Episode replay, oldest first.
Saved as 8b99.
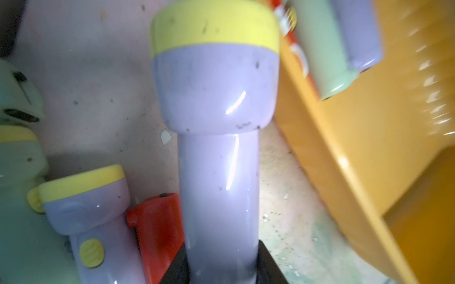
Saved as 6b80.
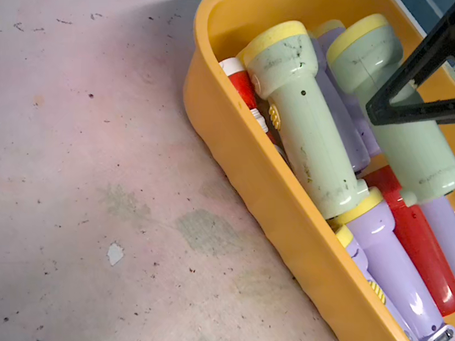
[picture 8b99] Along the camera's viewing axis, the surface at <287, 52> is 3 in out.
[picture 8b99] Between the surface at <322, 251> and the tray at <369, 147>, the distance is 5 in.
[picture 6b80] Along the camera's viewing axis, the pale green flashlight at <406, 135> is 10 in out.
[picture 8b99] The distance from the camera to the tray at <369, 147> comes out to 8 in.
